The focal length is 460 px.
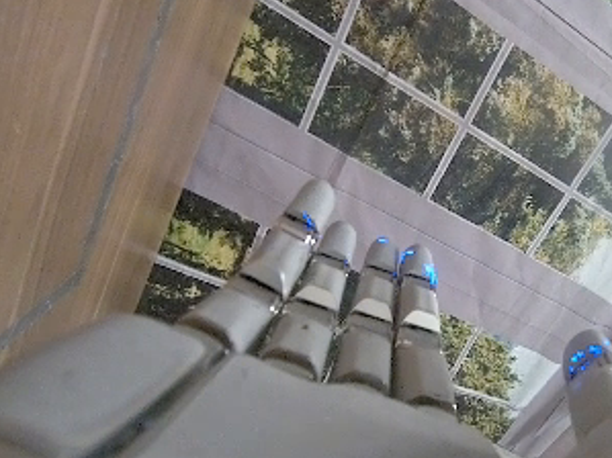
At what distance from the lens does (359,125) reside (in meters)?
0.654

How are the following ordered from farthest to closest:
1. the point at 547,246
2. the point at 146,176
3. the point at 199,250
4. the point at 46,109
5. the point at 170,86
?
the point at 199,250 → the point at 547,246 → the point at 146,176 → the point at 170,86 → the point at 46,109

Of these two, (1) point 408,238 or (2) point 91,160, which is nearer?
(2) point 91,160

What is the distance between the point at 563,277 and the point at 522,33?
36.0cm

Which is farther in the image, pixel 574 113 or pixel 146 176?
pixel 574 113

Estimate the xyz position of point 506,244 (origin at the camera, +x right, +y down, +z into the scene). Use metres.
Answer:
(0.318, 0.020, 0.680)

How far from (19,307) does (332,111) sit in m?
0.403

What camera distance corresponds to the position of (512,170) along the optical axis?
25.12 inches

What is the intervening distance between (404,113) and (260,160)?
21.0 cm

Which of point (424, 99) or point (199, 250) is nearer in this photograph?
point (424, 99)

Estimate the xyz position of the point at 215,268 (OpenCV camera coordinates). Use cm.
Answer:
(-12.9, 6.0, 77.2)

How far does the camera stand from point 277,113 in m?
0.666

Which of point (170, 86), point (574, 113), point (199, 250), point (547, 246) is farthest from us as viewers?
point (199, 250)

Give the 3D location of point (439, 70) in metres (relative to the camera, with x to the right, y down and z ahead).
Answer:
(0.180, -0.197, 0.609)

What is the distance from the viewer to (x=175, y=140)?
57.0 cm

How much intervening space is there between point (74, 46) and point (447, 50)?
440 millimetres

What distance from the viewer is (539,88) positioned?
0.592m

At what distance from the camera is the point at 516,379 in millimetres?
773

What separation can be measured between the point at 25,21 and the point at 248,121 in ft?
1.375

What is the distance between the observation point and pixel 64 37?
0.975ft

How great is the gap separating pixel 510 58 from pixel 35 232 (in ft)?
1.775

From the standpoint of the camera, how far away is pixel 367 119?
64.9 centimetres

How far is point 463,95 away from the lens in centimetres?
61.4
